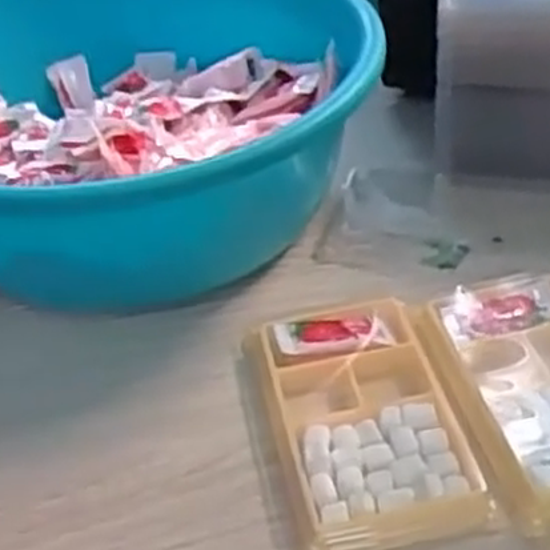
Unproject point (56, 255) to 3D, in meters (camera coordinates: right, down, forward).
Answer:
(-0.104, -0.010, 0.485)

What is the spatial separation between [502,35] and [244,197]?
180mm

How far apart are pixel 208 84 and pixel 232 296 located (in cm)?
14.1

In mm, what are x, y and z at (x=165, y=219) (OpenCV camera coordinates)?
(-49, -26, 455)

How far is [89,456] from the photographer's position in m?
0.454

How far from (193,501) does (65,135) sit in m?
0.222

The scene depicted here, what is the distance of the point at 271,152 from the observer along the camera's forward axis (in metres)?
0.447

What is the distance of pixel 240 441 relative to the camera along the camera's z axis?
1.479 ft

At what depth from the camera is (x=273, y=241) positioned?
0.534 m

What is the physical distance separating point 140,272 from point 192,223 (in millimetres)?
48

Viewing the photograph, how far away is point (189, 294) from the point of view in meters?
0.525

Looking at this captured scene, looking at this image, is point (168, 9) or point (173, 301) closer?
point (173, 301)

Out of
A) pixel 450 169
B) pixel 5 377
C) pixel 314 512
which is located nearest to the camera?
pixel 314 512

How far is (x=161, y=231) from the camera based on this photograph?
0.464 metres

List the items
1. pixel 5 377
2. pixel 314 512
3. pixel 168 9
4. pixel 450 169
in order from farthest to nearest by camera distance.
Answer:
1. pixel 168 9
2. pixel 450 169
3. pixel 5 377
4. pixel 314 512

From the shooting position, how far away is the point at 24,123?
60.7 cm

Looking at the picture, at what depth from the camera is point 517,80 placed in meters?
0.543

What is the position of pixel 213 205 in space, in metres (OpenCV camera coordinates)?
(-0.028, -0.032, 0.461)

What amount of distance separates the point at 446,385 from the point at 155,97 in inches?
9.98

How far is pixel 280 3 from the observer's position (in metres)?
0.625

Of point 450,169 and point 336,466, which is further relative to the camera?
point 450,169

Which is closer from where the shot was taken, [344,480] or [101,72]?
[344,480]

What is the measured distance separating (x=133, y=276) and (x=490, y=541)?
0.214m
